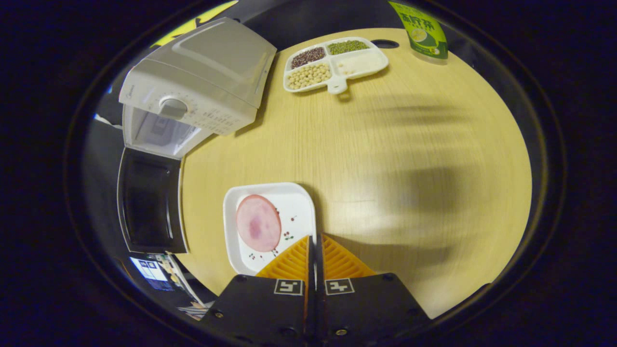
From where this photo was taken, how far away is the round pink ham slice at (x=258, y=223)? I'd say 0.179 meters.
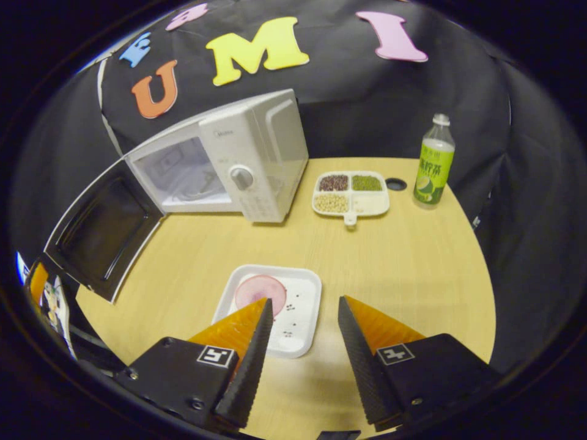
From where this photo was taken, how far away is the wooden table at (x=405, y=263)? I'd say 0.259 meters.
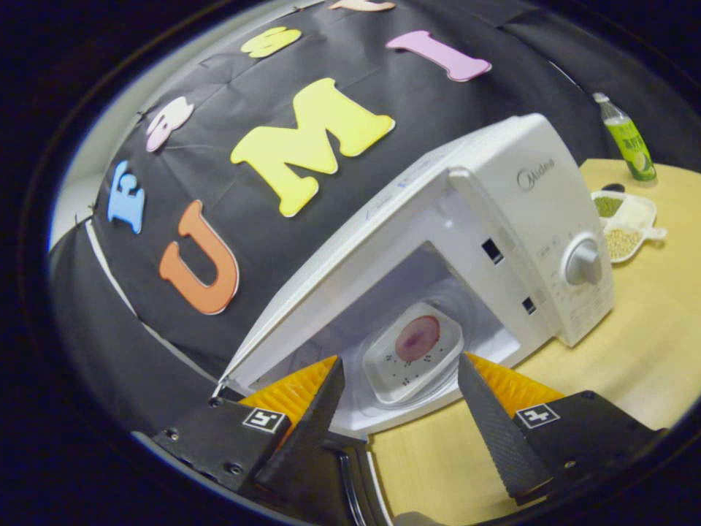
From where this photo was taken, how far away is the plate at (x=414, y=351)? I'd say 0.314 meters.
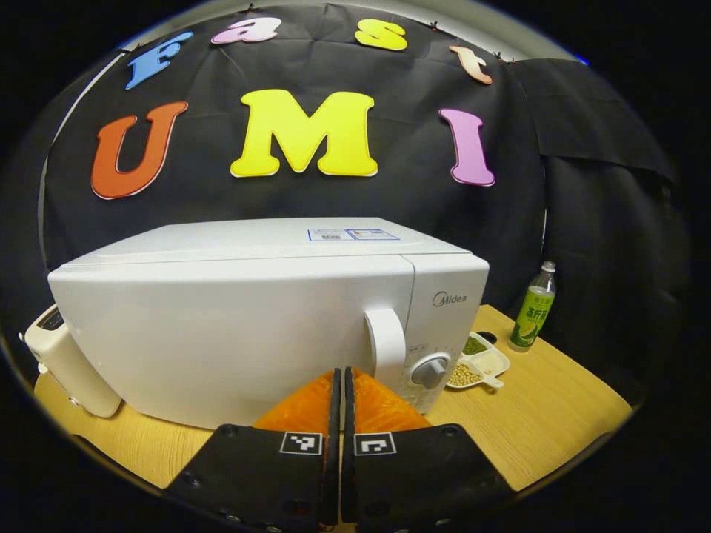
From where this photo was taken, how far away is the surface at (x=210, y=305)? I'd say 0.120 meters.
